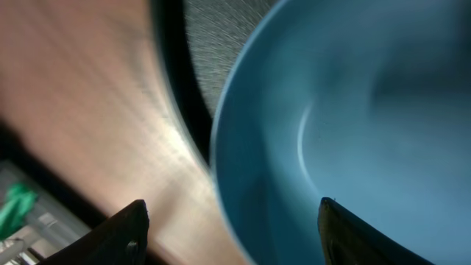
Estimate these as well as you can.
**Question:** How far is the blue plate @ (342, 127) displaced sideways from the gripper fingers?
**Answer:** 6.5 centimeters to the right to line up with the blue plate @ (342, 127).

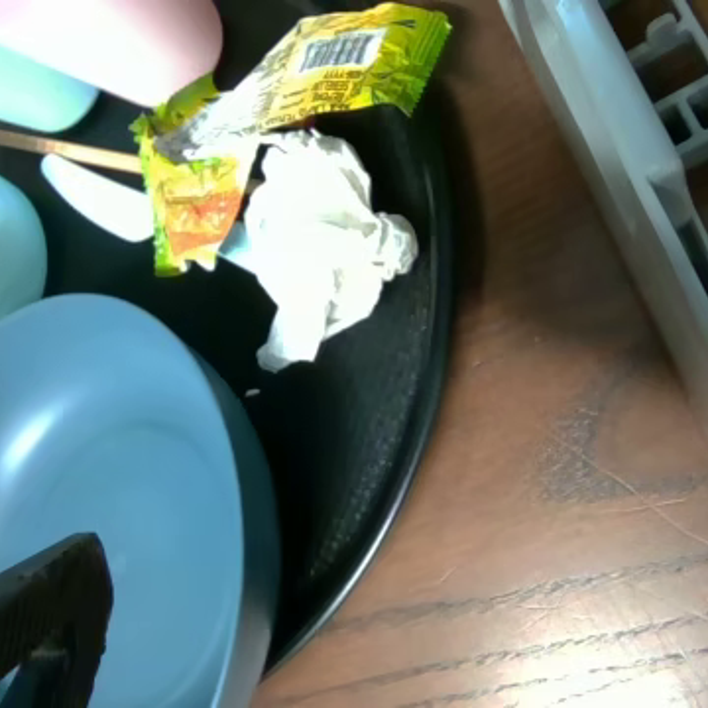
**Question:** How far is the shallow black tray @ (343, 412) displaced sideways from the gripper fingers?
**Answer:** 3.5 centimeters to the left to line up with the shallow black tray @ (343, 412).

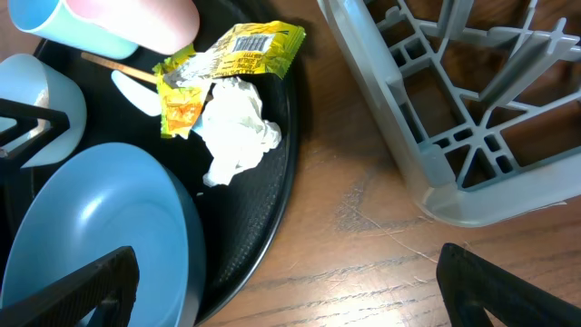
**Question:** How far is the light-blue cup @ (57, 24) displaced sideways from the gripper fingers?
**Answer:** 18.1 centimeters to the left to line up with the light-blue cup @ (57, 24).

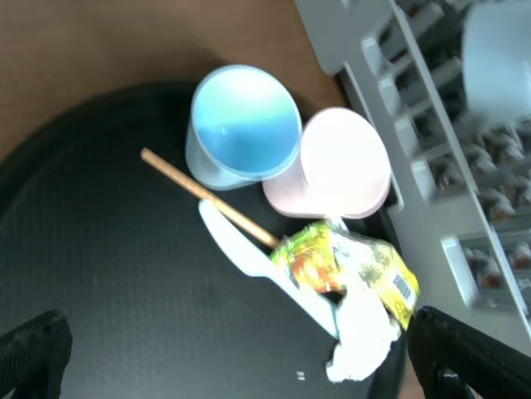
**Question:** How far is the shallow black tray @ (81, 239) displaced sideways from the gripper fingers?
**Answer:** 11.8 centimeters to the left to line up with the shallow black tray @ (81, 239).

